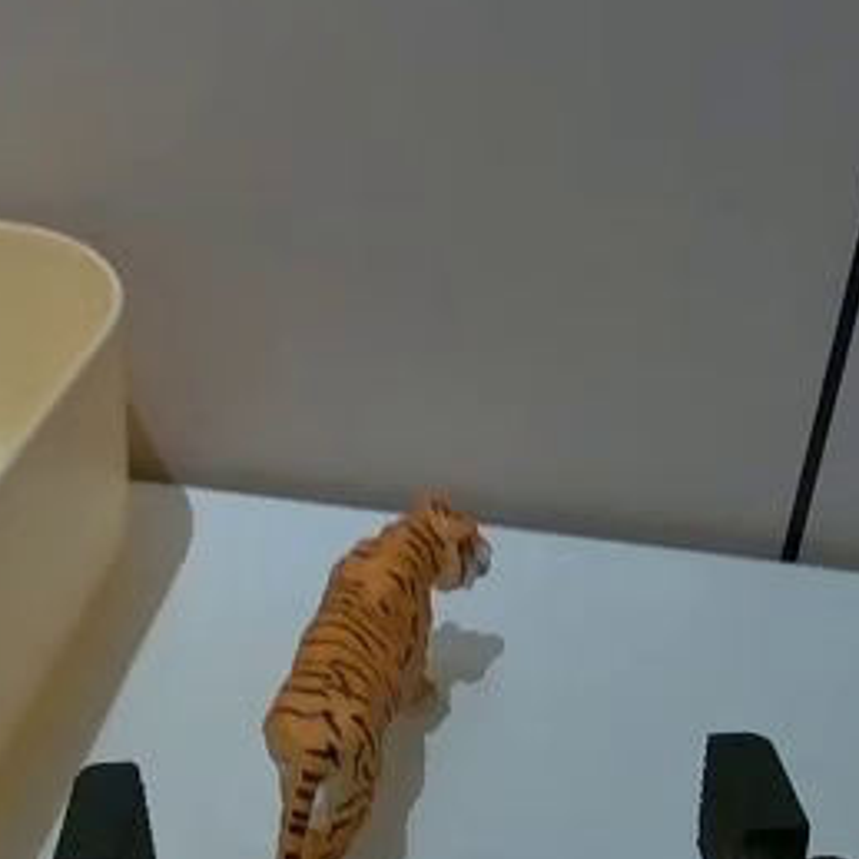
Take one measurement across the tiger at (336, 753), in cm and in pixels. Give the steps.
Physical size ≈ 2.6 cm
Endpoints: (262, 724), (379, 771)
Size in pixels = √((379 − 262)² + (771 − 724)²) = 126 px
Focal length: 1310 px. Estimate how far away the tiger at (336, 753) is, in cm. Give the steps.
Distance from the camera = focal length × physical size / size in pixels = 1310 × 2.6 / 126 = 27.0 cm
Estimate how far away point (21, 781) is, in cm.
31.5
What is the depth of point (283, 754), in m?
0.265
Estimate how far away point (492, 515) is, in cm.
41.0
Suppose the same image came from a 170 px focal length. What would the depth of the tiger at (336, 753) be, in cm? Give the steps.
Distance from the camera = focal length × physical size / size in pixels = 170 × 2.6 / 126 = 3.5 cm
